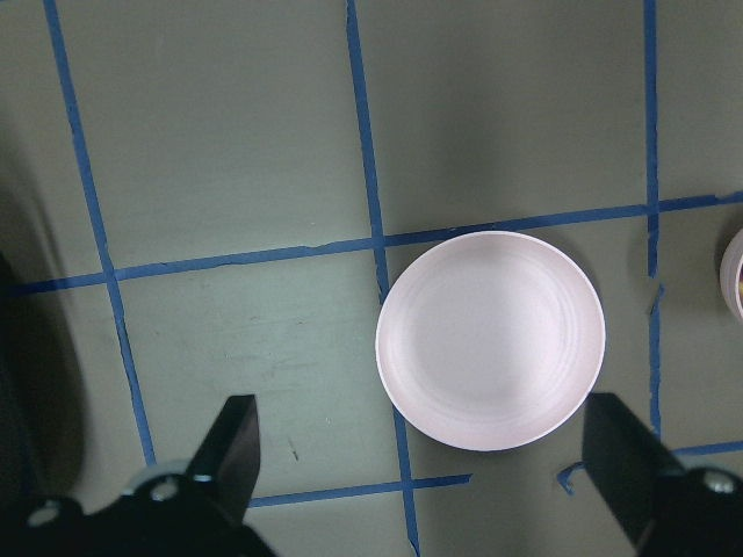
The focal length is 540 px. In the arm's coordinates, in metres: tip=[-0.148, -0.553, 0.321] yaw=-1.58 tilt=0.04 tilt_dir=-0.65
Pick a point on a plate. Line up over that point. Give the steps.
Plate: at (490, 340)
Where the gripper would land: (394, 256)
Error right in the picture ≈ 0.086 m
Error up in the picture ≈ -0.079 m
Picture right, in the arm's axes = (cos(yaw), sin(yaw)) = (cos(-1.58), sin(-1.58)) = (-0.009, -1.000)
Picture up, in the arm's axes = (-sin(yaw), cos(yaw)) = (1.000, -0.009)
Move = error right · picture right + error up · picture up = 0.086 · (-0.009, -1.000) + (-0.079) · (1.000, -0.009) = (-0.080, -0.085) m
New position = tip + move = (-0.148, -0.553) + (-0.080, -0.085) = (-0.228, -0.638) m
Length of the move = √((-0.080)² + (-0.085)²) = 0.117 m
Already lined up (within 0.02 m)? 0.117 ≥ 0.02, so no
